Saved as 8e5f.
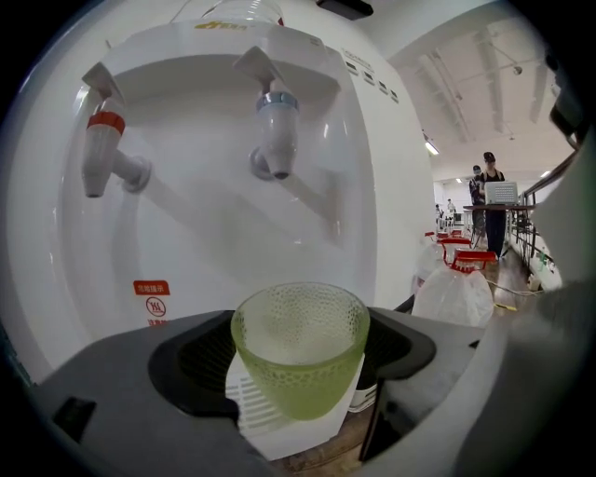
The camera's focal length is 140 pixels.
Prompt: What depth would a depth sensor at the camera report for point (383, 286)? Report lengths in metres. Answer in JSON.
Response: {"answer_m": 0.571}

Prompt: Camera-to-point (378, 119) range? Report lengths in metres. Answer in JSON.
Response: {"answer_m": 0.530}

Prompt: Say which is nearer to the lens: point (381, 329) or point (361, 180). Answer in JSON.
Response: {"answer": "point (381, 329)"}

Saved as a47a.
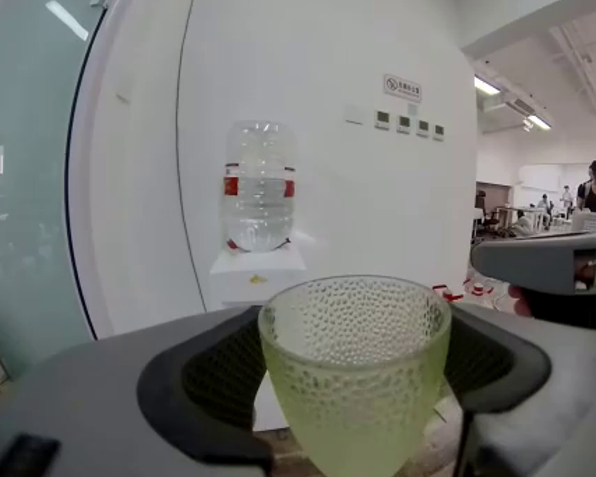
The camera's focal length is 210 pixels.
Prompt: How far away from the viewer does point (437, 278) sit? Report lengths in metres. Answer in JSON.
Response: {"answer_m": 1.187}

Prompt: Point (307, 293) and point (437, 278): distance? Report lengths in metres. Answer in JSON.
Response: {"answer_m": 1.406}

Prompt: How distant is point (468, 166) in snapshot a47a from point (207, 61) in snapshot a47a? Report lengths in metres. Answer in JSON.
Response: {"answer_m": 1.604}

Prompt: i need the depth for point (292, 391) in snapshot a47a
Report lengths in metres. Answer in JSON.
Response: {"answer_m": 0.084}

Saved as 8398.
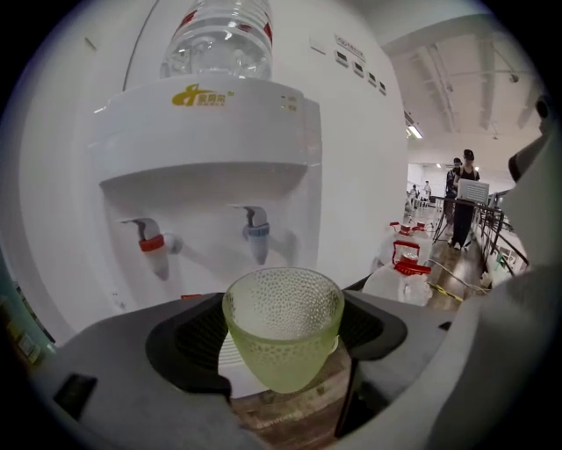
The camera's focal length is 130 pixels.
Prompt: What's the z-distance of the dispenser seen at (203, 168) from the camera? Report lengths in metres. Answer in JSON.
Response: {"answer_m": 0.121}

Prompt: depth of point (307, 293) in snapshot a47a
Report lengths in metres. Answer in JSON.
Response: {"answer_m": 0.125}

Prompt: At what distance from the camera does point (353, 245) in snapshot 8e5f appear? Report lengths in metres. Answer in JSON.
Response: {"answer_m": 0.484}

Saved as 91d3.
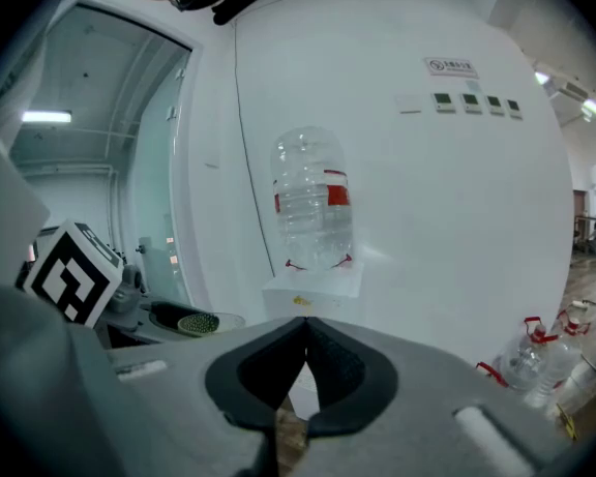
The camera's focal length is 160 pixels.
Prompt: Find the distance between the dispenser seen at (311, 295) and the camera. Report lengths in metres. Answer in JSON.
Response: {"answer_m": 0.408}

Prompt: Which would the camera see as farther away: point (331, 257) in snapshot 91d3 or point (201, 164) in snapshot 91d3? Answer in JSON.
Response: {"answer": "point (201, 164) in snapshot 91d3"}

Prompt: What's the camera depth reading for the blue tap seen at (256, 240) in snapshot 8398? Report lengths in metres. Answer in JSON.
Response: {"answer_m": 0.140}

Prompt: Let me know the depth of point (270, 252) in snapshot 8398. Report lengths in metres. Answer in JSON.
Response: {"answer_m": 0.207}

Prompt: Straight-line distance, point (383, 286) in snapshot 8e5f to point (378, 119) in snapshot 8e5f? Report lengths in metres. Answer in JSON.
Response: {"answer_m": 0.833}

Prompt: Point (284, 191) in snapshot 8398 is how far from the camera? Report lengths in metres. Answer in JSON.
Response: {"answer_m": 0.168}

